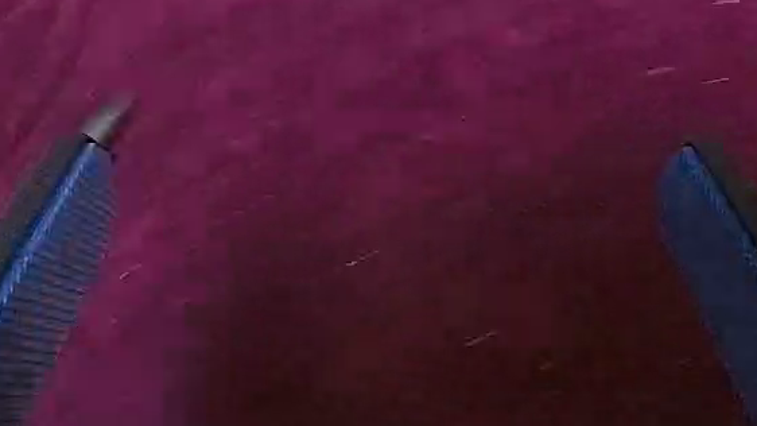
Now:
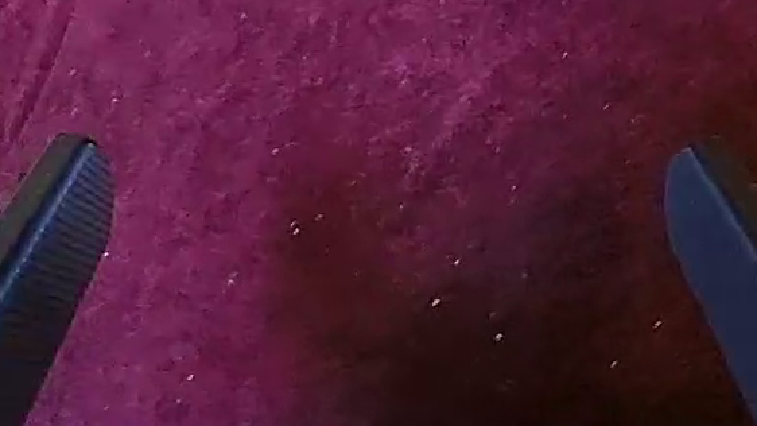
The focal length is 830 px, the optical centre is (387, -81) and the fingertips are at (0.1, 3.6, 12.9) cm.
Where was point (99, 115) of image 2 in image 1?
[119, 138]
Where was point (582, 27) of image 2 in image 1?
[616, 119]
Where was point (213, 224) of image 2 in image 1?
[245, 255]
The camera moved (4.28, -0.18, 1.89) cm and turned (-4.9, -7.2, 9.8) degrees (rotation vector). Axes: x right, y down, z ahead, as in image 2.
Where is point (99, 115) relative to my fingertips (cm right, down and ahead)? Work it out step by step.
Match in image 1: (119, 138)
Lens distortion: large, but it has little effect on this depth
Corrected for the turn = (119, 138) rotated by (4.9, 7.2, -9.8) degrees = (267, 90)
Shift in x = 267 - 99 = 168 px
Pixels from centre = 267 - 387 = -120 px
Depth = (focal length × move right - pixels from centre × move ahead) / shift = (830 × 4.28 - (-120) × 1.89) / 168 = (3552.4 - (-226.8)) / 168 = 3779.2 / 168 = 22.5 cm
Right of the camera ≈ -8.3 cm
Down from the camera ≈ 5.7 cm
From the fingertips = (right, down, depth) - fingertips = (-8.3, 5.7, 22.5) - (0.1, 3.6, 12.9) = (-8.4, 2.1, 9.6) cm
Between the fingers? no
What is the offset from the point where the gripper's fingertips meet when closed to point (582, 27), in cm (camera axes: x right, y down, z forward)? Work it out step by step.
Match in image 1: (616, 119)
Lens distortion: small
Corrected for the turn = (616, 119) rotated by (4.9, 7.2, -9.8) degrees = (754, 1)
Shift in x = 754 - 582 = 172 px
Pixels from centre = 754 - 387 = 367 px
Depth = (focal length × move right - pixels from centre × move ahead) / shift = (830 × 4.28 - 367 × 1.89) / 172 = (3552.4 - 693.63) / 172 = 2858.77 / 172 = 16.6 cm
Right of the camera = (x - centre x) × depth / focal length = (582 - 387) × 16.6 / 830 = 3.9 cm
Down from the camera = (y - centre y) × depth / focal length = (27 - (-81)) × 16.6 / 830 = 2.2 cm
From the fingertips = (right, down, depth) - fingertips = (3.9, 2.2, 16.6) - (0.1, 3.6, 12.9) = (3.8, -1.4, 3.7) cm
Between the fingers? no
